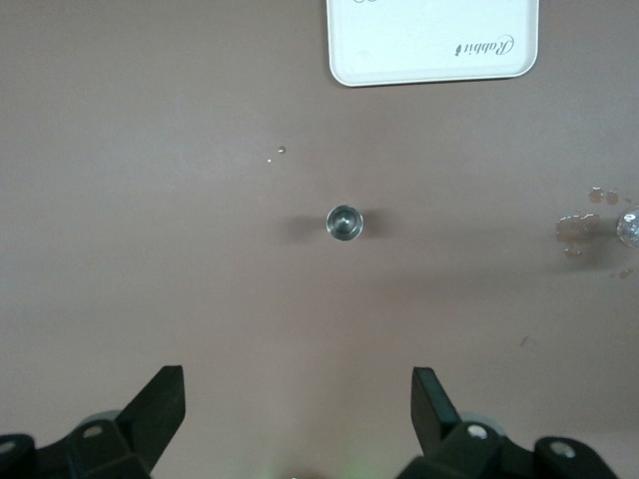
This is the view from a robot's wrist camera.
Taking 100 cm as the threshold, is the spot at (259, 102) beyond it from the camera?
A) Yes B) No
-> B)
